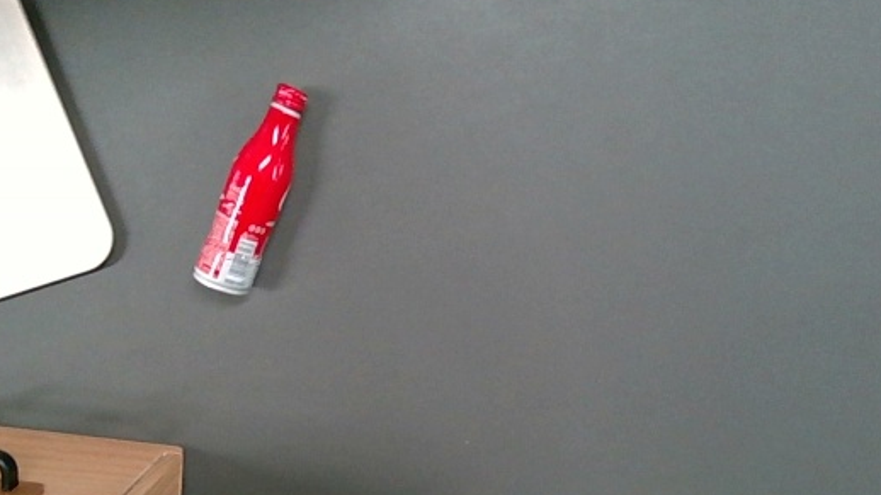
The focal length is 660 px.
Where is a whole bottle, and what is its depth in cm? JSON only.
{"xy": [259, 179], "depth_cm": 56.3}
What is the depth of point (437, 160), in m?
0.60
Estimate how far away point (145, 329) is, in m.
0.63
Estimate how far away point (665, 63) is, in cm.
59.0
